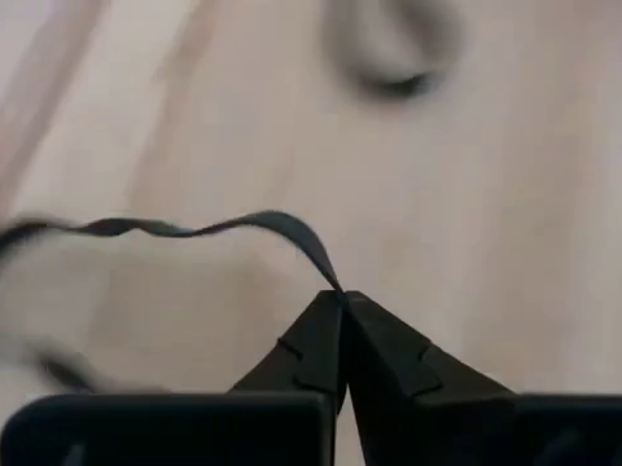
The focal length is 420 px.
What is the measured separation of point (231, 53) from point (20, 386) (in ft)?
0.531

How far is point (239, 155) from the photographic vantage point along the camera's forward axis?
0.590ft

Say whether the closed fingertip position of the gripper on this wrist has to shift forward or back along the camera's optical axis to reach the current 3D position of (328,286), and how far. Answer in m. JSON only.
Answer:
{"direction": "forward", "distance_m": 0.059}

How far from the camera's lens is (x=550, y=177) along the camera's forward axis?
0.191m

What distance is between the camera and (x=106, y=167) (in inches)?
6.80

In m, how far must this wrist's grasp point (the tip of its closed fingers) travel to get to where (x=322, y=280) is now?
0.060

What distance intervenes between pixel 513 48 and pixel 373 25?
7.0 centimetres

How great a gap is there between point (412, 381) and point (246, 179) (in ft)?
0.429

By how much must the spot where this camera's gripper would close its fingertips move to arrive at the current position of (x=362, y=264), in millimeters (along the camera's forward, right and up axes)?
(63, 14, 6)

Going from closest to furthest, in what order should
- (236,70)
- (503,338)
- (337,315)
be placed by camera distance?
1. (337,315)
2. (503,338)
3. (236,70)

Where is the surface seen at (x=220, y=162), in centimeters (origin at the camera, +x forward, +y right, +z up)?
(17.8, -3.9, 3.0)

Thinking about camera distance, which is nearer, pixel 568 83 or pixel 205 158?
pixel 205 158

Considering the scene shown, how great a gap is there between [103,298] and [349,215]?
103mm

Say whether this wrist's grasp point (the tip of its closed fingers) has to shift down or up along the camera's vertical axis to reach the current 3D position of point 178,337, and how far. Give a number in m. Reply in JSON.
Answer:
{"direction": "down", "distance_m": 0.021}

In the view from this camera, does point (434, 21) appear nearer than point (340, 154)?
No

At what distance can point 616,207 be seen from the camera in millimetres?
191

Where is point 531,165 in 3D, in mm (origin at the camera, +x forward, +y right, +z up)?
(192, 100, 31)

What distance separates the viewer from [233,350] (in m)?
0.159

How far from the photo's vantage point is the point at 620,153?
7.81 inches

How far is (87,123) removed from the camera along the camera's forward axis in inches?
6.97

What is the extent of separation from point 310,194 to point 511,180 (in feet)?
0.297

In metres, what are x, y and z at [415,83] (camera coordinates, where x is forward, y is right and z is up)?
(0.198, 0.049, 0.070)

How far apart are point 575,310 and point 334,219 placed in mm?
107

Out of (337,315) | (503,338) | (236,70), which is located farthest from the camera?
(236,70)

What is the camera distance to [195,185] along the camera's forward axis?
175 millimetres

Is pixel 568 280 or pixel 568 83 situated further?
pixel 568 83

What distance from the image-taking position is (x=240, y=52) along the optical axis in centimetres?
19.3
